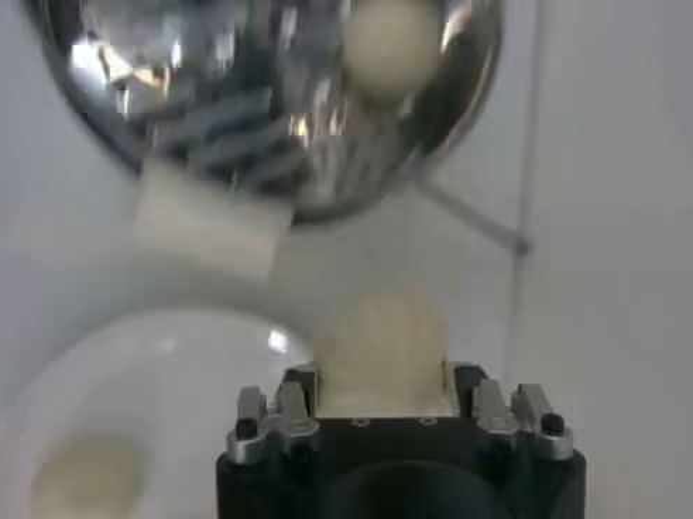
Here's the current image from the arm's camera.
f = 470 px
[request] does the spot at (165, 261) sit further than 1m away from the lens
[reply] No
